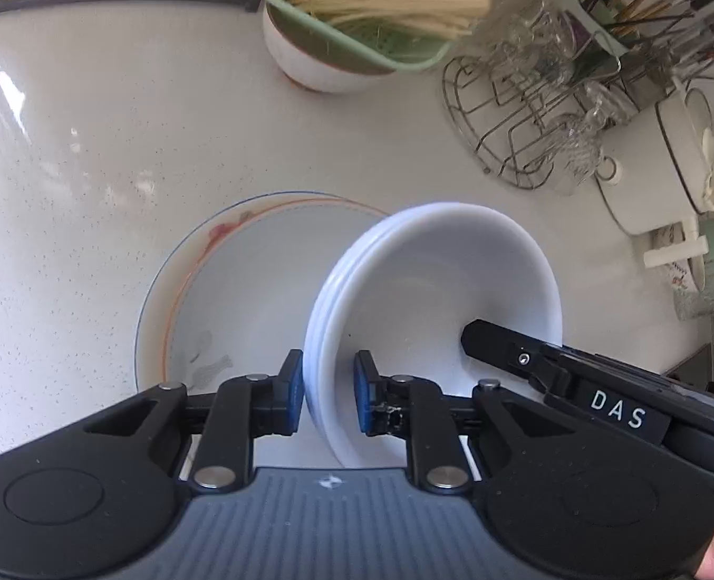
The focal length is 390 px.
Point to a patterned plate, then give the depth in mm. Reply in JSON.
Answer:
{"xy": [237, 295], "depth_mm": 207}

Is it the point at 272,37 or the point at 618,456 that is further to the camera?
the point at 272,37

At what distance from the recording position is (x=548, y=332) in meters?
0.171

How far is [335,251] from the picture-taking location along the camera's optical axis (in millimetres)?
237

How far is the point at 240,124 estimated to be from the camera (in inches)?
10.13

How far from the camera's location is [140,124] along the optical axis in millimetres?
223

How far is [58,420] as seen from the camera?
0.573 feet

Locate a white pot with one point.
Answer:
(669, 164)

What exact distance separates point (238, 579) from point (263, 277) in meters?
0.186

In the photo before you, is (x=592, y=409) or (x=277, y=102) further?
(x=277, y=102)

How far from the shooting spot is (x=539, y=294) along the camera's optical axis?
169 mm

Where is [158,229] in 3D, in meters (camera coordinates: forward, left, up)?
(0.223, 0.122, 0.037)

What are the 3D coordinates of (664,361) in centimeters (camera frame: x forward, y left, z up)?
(52.2, -52.9, -12.9)

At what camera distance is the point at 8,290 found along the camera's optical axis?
17.0cm

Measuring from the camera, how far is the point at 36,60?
18.6 centimetres

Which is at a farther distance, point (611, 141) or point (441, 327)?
point (611, 141)

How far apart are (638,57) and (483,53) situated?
37.9 centimetres

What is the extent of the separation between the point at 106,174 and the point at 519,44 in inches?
14.59

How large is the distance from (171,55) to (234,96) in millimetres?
64
